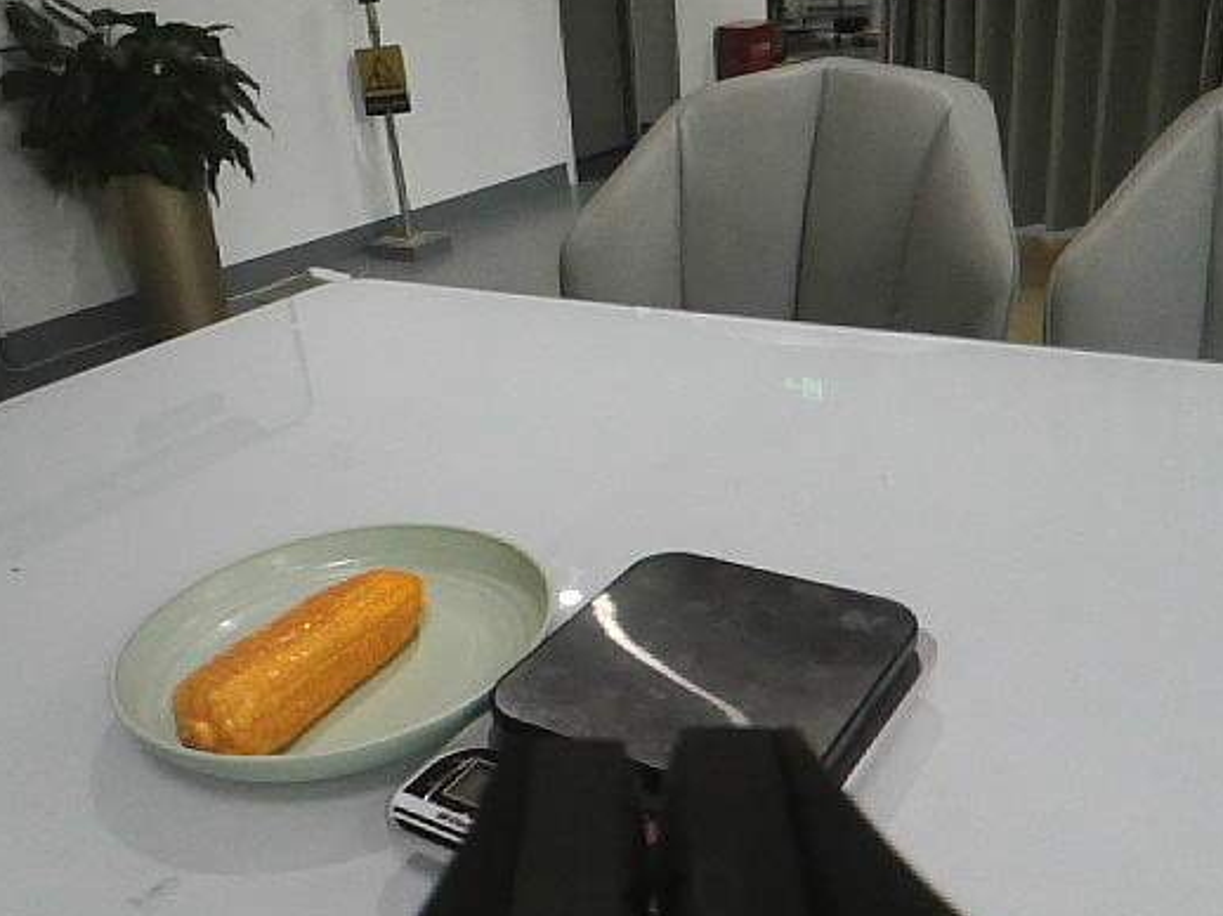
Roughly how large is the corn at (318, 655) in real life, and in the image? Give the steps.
Actual span ≈ 12.8 cm
Edge pixels: (186, 744), (424, 585)
Span in the image = √((424 − 186)² + (744 − 585)²) = 286 px
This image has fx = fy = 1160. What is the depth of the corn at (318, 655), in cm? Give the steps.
Depth = focal length × actual span ÷ span in the image = 1160 × 12.8 ÷ 286 = 51.9 cm
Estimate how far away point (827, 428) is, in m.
0.769
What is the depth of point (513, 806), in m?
0.100
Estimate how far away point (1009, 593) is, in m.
0.562
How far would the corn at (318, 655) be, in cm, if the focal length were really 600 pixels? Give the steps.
Depth = focal length × actual span ÷ span in the image = 600 × 12.8 ÷ 286 = 26.9 cm
